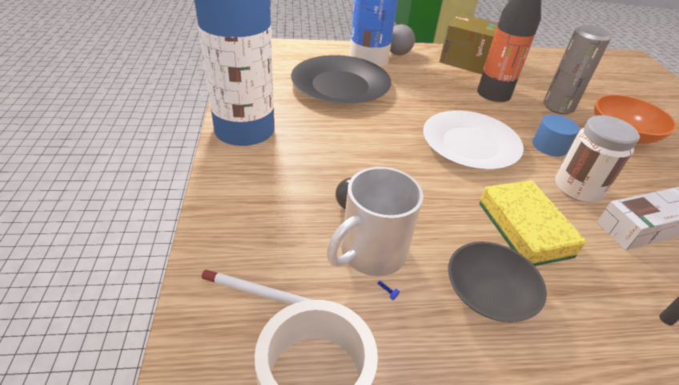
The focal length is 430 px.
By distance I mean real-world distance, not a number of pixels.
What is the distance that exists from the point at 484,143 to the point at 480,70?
240mm

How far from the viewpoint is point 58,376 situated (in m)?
1.046

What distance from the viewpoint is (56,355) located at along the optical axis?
3.552 feet

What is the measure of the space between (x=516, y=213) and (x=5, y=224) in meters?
1.546

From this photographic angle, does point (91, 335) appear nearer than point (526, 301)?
No

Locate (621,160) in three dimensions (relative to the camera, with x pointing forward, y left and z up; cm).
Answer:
(51.4, -33.5, 3.9)

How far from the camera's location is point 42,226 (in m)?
1.385

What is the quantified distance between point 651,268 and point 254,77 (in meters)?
0.518

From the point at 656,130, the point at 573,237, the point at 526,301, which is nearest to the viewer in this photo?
the point at 526,301

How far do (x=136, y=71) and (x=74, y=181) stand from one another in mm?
831

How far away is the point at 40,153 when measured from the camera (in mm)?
1647

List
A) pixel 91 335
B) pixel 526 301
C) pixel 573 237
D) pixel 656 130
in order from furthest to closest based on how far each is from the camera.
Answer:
pixel 91 335 > pixel 656 130 > pixel 573 237 > pixel 526 301

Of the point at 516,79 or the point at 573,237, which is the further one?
the point at 516,79

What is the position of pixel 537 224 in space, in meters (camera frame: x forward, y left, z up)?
(0.488, -0.224, -0.036)

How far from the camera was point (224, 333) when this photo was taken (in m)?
0.396

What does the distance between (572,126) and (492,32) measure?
0.254 metres

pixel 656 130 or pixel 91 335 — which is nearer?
pixel 656 130

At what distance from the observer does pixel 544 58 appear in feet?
2.931

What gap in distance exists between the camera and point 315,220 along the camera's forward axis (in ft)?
1.672

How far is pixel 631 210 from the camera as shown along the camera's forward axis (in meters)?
0.504

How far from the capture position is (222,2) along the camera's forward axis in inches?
18.67

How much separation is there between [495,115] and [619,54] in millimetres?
448

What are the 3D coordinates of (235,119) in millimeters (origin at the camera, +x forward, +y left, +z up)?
(575, 139, 97)
